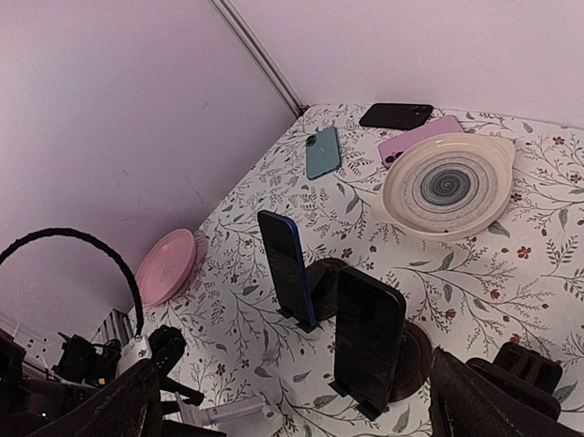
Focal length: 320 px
The surface at [534, 248] or the surface at [221, 339], farther from camera?
Answer:
the surface at [221, 339]
depth of the surface at [396, 28]
No need to be exact.
Answer:
44 centimeters
Estimate the camera's range to the surface at [394, 402]. No need to be exact.
Answer:
28 centimeters
For this image, determine the depth of the surface at [376, 354]. No need to be exact.
Answer:
25 centimeters
The surface at [534, 248] from the surface at [376, 354], distance? No need to be exact.
Answer:
22 centimeters
